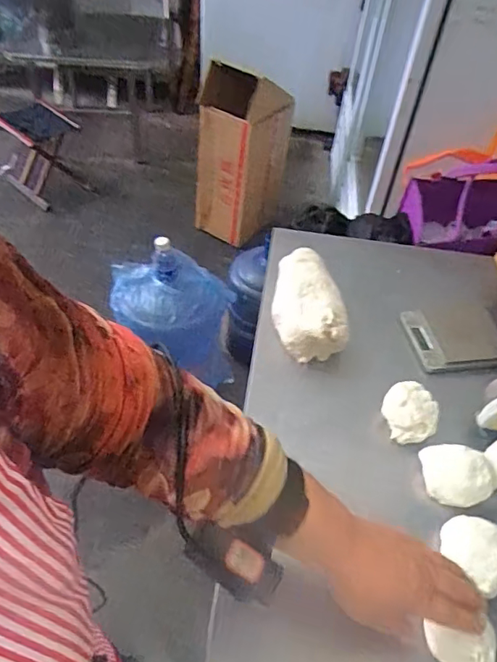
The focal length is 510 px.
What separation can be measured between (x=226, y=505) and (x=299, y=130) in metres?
2.708

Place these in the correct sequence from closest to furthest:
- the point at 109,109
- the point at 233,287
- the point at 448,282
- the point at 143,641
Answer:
the point at 448,282
the point at 143,641
the point at 233,287
the point at 109,109

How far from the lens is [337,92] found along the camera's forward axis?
2.421m

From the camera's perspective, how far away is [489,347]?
70.2 centimetres

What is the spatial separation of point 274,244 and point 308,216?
271 millimetres

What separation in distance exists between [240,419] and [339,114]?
7.579ft

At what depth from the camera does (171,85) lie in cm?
257.1

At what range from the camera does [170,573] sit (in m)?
1.237

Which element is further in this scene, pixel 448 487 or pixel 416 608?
pixel 448 487

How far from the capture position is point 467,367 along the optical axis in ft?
2.226

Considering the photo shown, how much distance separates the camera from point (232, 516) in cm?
37.3

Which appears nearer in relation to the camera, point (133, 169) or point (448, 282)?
point (448, 282)

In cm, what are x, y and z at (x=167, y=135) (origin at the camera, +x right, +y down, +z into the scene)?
(-39.3, -95.3, 248.3)

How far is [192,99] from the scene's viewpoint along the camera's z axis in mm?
2602

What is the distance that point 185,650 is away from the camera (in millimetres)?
1179

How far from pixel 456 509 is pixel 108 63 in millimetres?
2200

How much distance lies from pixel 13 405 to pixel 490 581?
457mm

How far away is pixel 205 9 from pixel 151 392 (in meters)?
2.484

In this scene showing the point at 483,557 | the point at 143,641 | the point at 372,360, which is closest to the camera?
the point at 483,557

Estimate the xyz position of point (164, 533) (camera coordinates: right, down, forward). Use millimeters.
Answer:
(-209, 501, 1262)

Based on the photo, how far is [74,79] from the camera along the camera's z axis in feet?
7.236

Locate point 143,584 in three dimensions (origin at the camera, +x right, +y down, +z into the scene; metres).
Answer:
(-0.252, 0.609, 1.228)

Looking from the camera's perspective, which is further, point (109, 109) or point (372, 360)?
point (109, 109)
